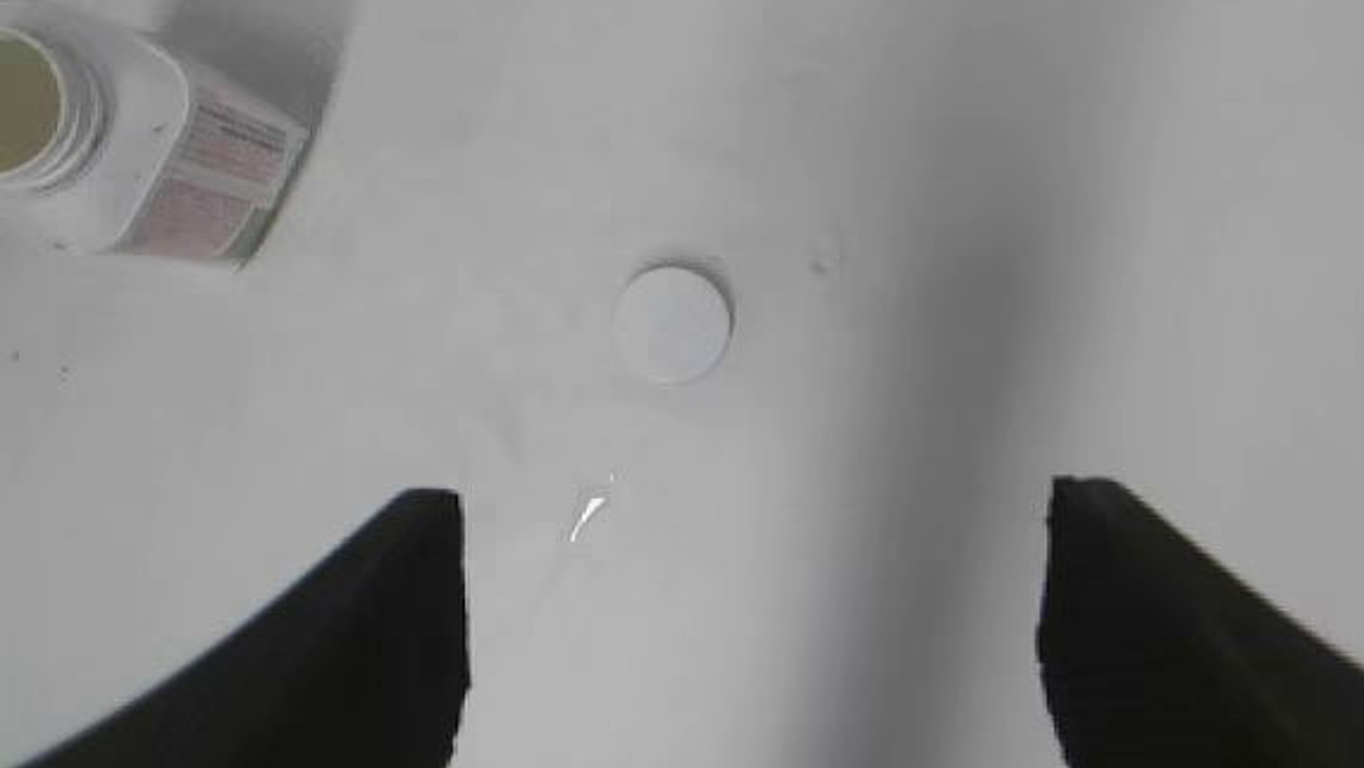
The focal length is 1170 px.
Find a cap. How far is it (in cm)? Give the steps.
Location: (678, 323)
Edges: (673, 258), (673, 385)
Size in pixels = 385 - 258 = 127 px
Real size: about 4.2 cm
Depth = focal length * real size / size in pixels = 1170 * 4.2 / 127 = 38.7 cm
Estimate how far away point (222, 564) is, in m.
0.39
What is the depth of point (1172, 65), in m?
0.39
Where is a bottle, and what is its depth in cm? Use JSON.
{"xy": [144, 141], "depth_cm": 29.4}
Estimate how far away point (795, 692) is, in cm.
39.1
